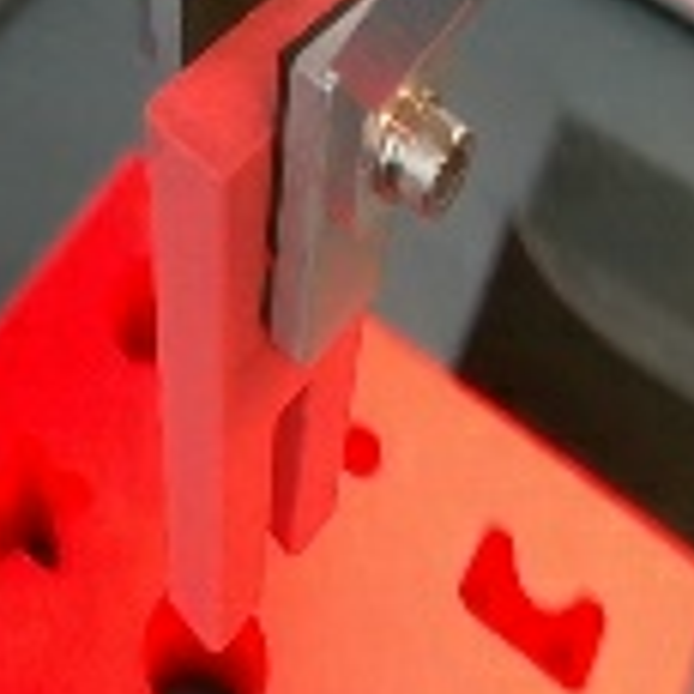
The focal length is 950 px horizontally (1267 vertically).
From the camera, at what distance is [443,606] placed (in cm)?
29.1

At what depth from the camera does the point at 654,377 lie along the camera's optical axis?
1.128ft

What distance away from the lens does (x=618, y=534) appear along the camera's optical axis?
1.039 ft

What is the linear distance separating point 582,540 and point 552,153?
162mm

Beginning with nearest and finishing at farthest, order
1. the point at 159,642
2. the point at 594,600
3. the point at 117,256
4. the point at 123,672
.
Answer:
1. the point at 123,672
2. the point at 159,642
3. the point at 594,600
4. the point at 117,256

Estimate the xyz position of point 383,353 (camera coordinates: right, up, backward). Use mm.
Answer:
(11, -2, -332)

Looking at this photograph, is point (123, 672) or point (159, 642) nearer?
point (123, 672)

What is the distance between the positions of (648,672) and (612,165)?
0.614ft

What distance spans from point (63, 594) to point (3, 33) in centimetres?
25.5

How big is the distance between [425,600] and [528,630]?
0.130 feet

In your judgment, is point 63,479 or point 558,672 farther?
point 558,672

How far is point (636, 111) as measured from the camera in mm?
497

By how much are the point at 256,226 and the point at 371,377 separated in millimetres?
198

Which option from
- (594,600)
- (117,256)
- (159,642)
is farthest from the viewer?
(117,256)

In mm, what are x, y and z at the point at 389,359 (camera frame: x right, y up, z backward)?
(13, -4, -331)

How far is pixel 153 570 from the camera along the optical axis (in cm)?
27.6

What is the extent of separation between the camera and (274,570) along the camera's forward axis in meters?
0.284

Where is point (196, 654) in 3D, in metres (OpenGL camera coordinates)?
(-0.048, -0.073, -0.292)

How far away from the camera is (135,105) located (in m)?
0.435

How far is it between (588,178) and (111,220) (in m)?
0.210

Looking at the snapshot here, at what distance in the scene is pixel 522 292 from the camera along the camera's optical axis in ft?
1.156

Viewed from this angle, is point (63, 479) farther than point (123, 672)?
Yes

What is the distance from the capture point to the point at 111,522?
280 millimetres
